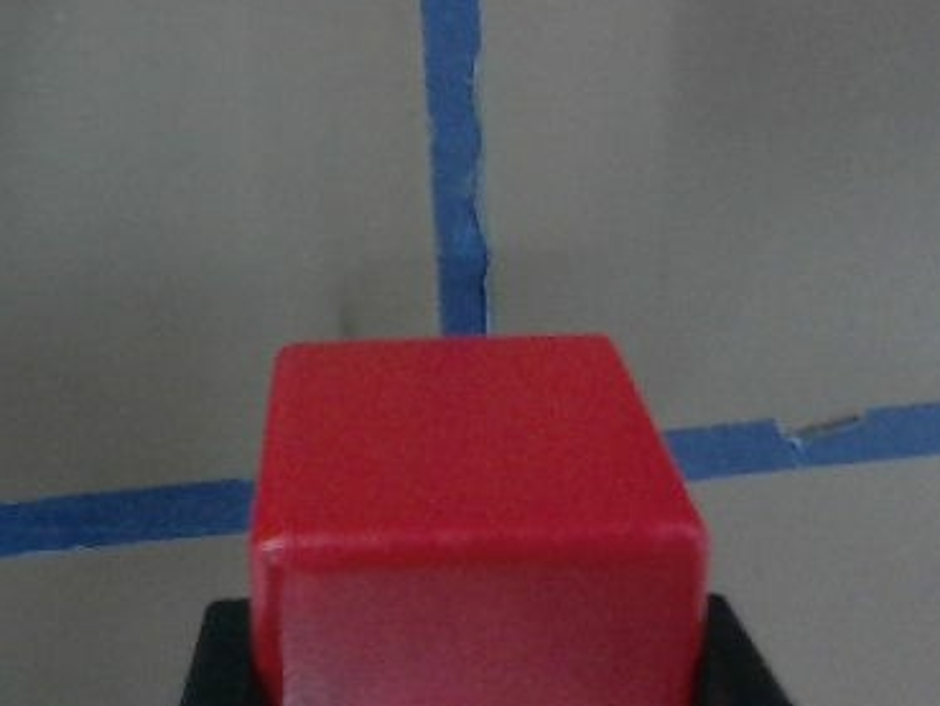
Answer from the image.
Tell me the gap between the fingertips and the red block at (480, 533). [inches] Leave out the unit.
1.6
